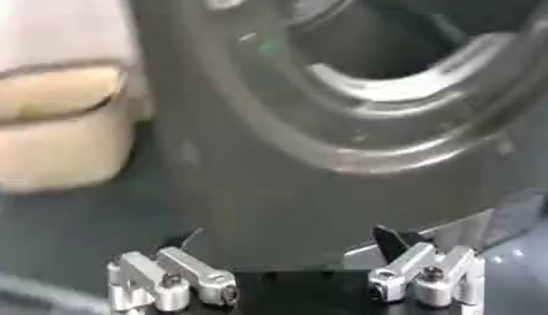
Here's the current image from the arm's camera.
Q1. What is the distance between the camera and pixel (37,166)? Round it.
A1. 91 centimeters

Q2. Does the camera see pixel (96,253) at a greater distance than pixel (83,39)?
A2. No

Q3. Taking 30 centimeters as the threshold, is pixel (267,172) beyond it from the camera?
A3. Yes

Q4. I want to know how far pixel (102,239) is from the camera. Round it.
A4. 88 centimeters

